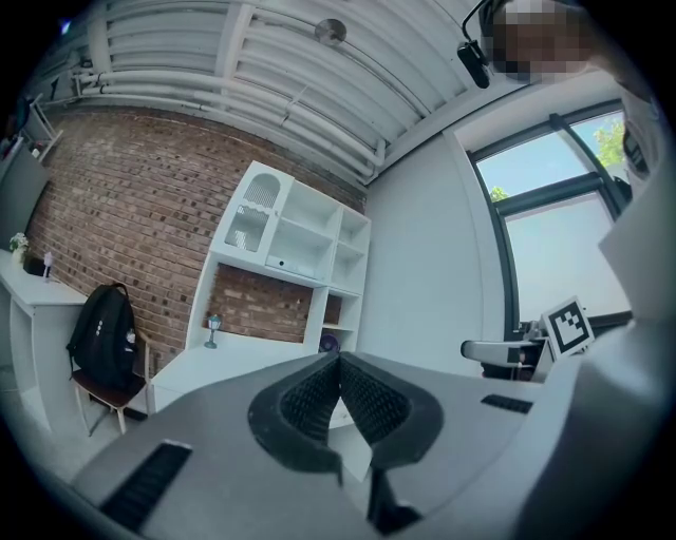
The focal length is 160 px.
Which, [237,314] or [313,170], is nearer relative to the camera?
[237,314]

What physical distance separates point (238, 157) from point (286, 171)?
1.567 feet

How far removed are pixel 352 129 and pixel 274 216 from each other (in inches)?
57.07

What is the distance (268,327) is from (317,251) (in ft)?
2.31

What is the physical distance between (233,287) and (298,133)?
4.786 feet

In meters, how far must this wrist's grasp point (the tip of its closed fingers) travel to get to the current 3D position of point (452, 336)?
0.95

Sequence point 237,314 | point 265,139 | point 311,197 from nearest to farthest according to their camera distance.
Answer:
point 237,314
point 311,197
point 265,139

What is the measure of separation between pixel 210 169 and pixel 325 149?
3.510ft

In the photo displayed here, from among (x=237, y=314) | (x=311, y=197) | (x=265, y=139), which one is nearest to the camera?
(x=237, y=314)

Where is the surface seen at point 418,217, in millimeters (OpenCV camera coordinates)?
(646, -421, 1168)

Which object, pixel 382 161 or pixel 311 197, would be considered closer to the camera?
pixel 311 197

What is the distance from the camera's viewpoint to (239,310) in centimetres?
99.9

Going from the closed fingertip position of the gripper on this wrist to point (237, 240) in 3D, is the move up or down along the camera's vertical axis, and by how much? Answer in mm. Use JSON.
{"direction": "up", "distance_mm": 213}

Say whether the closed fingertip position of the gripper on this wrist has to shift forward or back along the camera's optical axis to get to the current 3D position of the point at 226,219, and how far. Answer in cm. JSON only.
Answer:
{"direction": "forward", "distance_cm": 64.7}

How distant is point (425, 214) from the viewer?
1.12 meters

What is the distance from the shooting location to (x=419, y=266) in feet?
3.48

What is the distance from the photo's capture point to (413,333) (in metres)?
0.95

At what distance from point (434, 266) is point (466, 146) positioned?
126.6 centimetres

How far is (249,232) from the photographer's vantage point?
32.32 inches

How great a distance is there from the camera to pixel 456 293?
79.8 cm

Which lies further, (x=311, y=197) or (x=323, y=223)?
(x=323, y=223)

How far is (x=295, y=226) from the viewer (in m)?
1.01

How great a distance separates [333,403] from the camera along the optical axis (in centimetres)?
9.2

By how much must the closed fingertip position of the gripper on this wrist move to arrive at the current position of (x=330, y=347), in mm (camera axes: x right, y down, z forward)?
(-62, 460, 884)

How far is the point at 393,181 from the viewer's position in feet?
5.07

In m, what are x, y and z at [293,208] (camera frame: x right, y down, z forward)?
(-0.367, -0.505, 1.226)

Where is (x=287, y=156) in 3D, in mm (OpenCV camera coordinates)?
(-522, -1182, 1413)
